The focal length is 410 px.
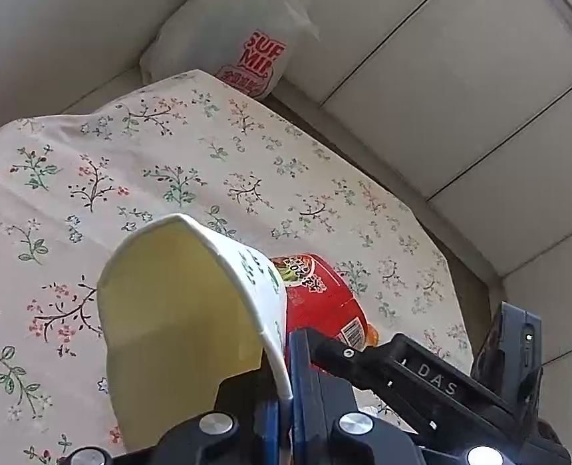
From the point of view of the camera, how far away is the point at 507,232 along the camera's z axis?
3.668ft

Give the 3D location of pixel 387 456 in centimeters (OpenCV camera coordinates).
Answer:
(1.9, 4.1, 6.6)

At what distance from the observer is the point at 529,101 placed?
859mm

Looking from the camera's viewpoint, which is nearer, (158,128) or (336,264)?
(158,128)

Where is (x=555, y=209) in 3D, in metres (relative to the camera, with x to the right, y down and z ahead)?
(0.790, -0.074, 1.019)

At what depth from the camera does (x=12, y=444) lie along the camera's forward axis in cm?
16.8

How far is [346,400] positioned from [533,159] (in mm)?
1107

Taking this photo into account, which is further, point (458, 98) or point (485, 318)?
point (485, 318)

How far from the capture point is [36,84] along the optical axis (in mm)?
476

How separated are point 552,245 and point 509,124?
17.91 inches

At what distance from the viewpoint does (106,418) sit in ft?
0.698

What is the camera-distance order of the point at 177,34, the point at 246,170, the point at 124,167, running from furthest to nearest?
1. the point at 177,34
2. the point at 246,170
3. the point at 124,167

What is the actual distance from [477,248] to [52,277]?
1215 mm

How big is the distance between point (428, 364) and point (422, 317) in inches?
12.26

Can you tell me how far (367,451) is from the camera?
6.9 cm

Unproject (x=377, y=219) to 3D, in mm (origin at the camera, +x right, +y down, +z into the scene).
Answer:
(120, -18, 531)

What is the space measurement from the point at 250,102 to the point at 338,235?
8.03 inches

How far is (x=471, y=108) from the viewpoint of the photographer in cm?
92.3

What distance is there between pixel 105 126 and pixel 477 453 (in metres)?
0.361

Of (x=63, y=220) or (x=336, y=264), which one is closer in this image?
(x=63, y=220)

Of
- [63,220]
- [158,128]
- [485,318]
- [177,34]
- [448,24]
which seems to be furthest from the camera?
[485,318]

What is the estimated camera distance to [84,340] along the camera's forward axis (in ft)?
0.758

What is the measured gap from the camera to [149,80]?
796 mm
